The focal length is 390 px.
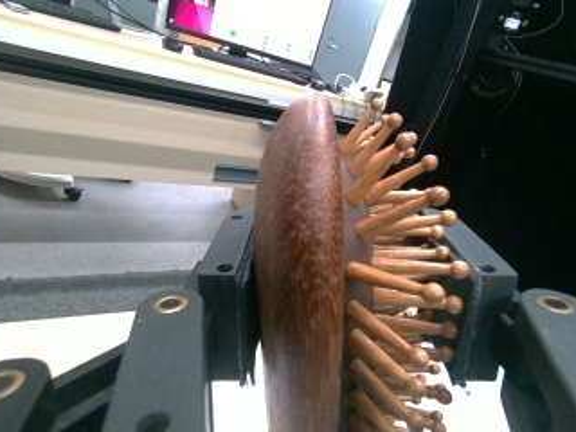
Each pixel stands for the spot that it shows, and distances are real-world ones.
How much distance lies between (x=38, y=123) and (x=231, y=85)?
55.9cm

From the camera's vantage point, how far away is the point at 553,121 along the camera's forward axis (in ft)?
3.66

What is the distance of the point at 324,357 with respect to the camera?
0.07 meters

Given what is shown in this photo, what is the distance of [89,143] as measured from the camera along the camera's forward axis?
3.922 feet

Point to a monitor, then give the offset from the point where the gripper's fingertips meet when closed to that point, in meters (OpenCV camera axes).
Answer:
[254, 27], offset (-0.141, -0.742, 1.412)

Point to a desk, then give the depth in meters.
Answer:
[53,108], 1.103 meters

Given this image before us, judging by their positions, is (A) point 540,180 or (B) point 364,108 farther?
(B) point 364,108

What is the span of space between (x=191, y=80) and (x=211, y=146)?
24.1 cm

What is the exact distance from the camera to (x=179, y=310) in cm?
7.1

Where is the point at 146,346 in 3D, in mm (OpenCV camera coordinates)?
(-22, 20, 61)

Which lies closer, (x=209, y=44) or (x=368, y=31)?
(x=209, y=44)

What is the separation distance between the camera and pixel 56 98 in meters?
1.09

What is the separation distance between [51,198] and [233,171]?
802 millimetres

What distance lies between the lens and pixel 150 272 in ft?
4.60

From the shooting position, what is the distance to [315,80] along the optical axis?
1554 millimetres

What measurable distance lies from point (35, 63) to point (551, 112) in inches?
51.76

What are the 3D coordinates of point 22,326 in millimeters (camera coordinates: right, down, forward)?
(-227, 95, 339)

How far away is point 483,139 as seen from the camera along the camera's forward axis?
131.8cm

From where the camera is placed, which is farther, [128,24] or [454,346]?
[128,24]
